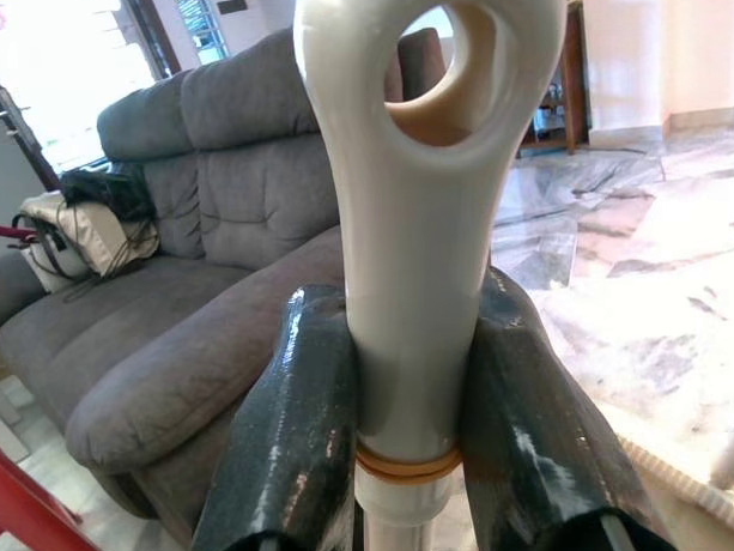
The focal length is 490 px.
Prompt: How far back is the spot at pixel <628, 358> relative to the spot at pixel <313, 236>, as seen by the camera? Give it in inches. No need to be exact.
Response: 6 inches

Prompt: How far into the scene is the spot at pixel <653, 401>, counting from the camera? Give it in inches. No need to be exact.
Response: 41 inches

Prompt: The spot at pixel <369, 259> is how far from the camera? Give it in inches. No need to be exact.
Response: 3 inches

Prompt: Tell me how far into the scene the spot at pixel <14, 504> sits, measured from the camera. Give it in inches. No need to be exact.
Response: 36 inches

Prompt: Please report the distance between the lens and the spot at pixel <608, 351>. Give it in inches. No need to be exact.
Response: 48 inches

